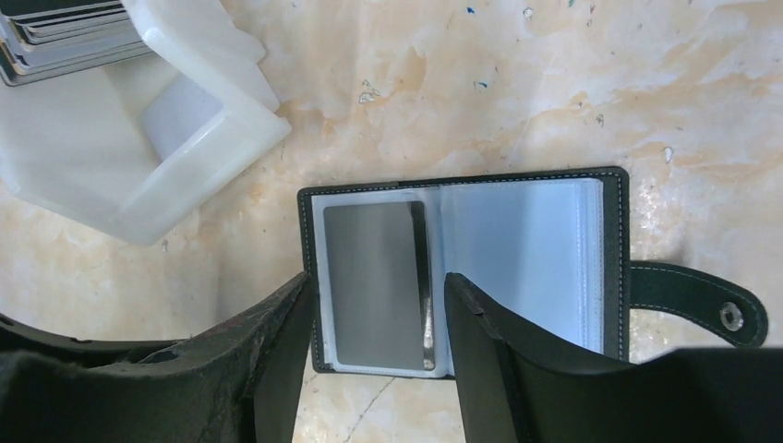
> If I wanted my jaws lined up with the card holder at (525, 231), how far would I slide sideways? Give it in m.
0.065 metres right
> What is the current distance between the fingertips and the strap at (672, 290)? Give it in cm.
12.4 centimetres
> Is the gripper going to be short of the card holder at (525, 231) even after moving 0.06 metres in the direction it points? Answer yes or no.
no
